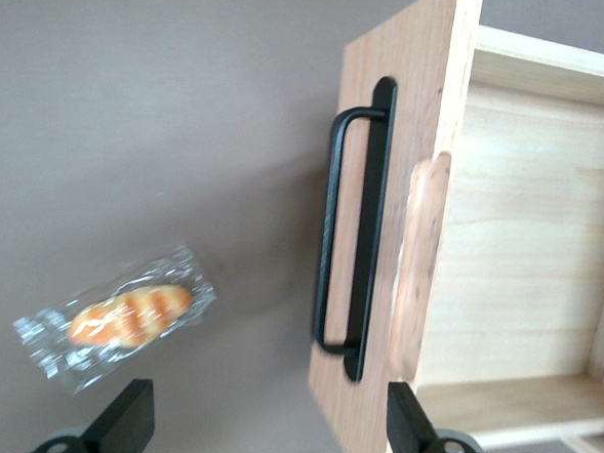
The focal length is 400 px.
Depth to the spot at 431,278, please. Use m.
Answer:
0.198 m
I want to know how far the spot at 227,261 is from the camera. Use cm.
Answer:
48.5 cm
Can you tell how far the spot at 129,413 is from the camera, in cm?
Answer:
12.3 cm
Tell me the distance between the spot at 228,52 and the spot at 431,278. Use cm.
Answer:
35.8 cm
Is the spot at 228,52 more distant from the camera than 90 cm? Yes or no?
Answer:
No
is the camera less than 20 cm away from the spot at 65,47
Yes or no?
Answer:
No
